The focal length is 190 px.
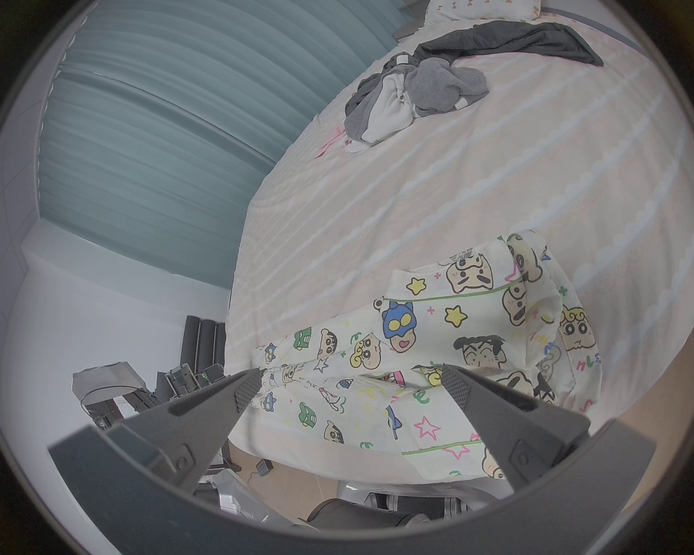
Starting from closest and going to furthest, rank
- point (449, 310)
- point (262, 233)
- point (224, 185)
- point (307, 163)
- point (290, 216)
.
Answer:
point (449, 310) → point (290, 216) → point (307, 163) → point (262, 233) → point (224, 185)

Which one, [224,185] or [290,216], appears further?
[224,185]

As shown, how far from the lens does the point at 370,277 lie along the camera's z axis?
0.28m

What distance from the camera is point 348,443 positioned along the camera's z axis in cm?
20.6

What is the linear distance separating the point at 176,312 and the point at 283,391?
2089mm

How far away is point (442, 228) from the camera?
8.57 inches

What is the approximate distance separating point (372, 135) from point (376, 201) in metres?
0.18

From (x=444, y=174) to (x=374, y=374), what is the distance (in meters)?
0.28

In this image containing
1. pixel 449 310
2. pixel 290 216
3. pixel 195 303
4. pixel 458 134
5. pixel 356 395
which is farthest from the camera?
pixel 195 303

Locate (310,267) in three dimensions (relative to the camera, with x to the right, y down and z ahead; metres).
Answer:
(-0.077, -0.021, 0.395)

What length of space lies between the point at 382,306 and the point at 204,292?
2401mm

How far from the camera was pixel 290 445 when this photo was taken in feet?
0.90

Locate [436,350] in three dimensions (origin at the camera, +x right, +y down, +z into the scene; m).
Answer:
(0.085, 0.069, 0.162)

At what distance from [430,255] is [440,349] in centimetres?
11.2

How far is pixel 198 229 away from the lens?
148.0 centimetres

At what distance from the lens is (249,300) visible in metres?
0.60

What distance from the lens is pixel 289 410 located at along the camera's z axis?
11.61 inches

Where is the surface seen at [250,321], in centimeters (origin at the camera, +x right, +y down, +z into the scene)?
(-30.8, 14.1, 55.2)

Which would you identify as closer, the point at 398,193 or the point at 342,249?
the point at 398,193

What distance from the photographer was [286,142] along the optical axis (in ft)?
3.84

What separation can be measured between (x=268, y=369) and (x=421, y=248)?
35.1 cm

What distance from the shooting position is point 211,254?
1726 millimetres
